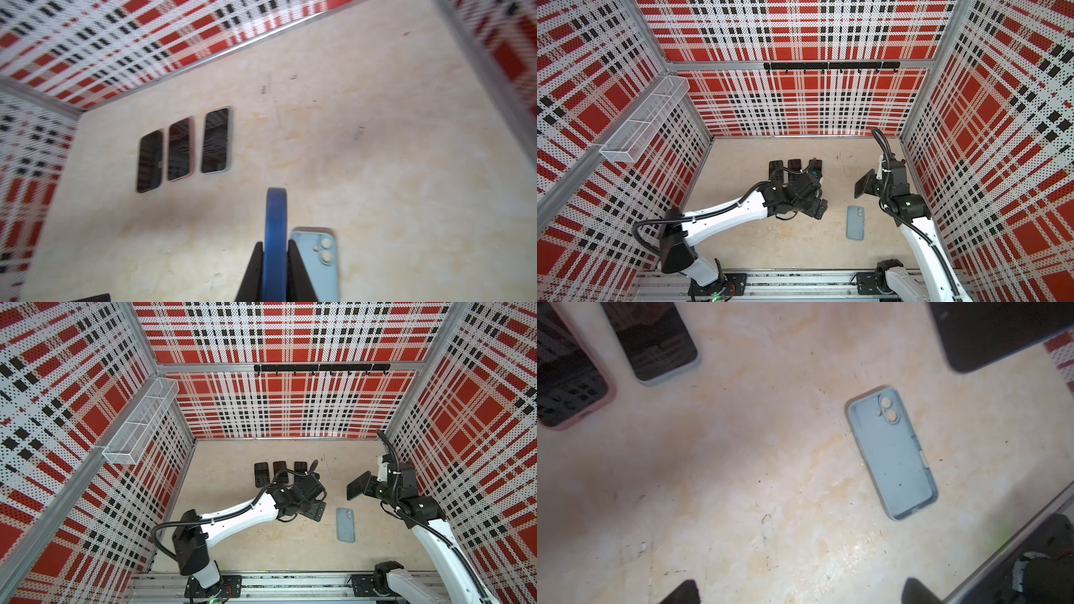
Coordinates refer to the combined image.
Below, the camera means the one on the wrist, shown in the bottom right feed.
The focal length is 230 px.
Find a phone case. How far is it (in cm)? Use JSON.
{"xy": [892, 459], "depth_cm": 29.0}
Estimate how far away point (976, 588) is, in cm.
29.0
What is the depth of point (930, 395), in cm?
31.3
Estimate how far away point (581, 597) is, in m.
0.224
